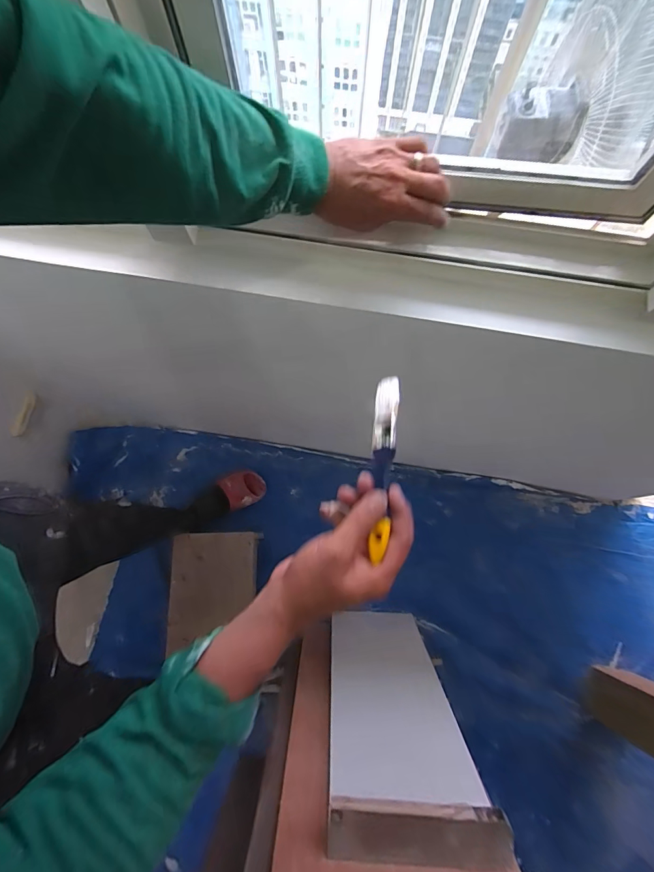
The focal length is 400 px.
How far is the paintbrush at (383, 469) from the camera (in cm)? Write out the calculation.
Edge pixels: (389, 377), (375, 565)
Real size across the line of sight: about 17.7 cm
Size in pixels = sqrt((389 - 375)^2 + (565 - 377)^2) = 189 px
Depth = focal length * real size / size in pixels = 400 * 17.7 / 189 = 37.5 cm
